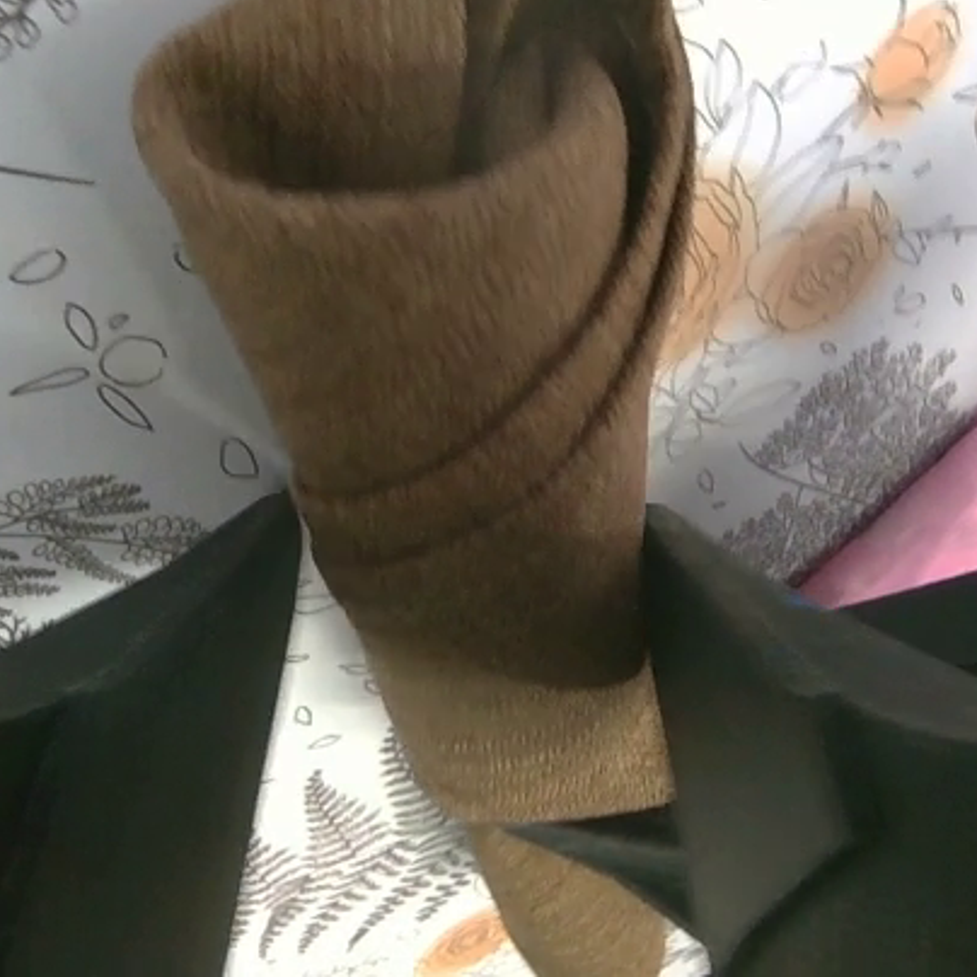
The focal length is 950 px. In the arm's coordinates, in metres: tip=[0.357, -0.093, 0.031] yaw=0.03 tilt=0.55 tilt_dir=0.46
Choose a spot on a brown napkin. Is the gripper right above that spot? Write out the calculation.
Brown napkin: pixel (419, 153)
Where the gripper would land: (423, 467)
Offset right in the picture ~ -0.009 m
Offset up in the picture ~ 0.065 m
Picture right, in the arm's axes = (cos(yaw), sin(yaw)) = (cos(0.03), sin(0.03)) = (1.000, 0.030)
Picture up, in the arm's axes = (-sin(yaw), cos(yaw)) = (-0.030, 1.000)
Move = offset right * picture right + offset up * picture up = -0.009 * (1.000, 0.030) + 0.065 * (-0.030, 1.000) = (-0.011, 0.065) m
New position = tip + move = (0.357, -0.093) + (-0.011, 0.065) = (0.346, -0.028) m
Length of the move = sqrt((-0.011)**2 + 0.065**2) = 0.066 m
Lined up (within 0.02 m)? 0.066 >= 0.02, so no
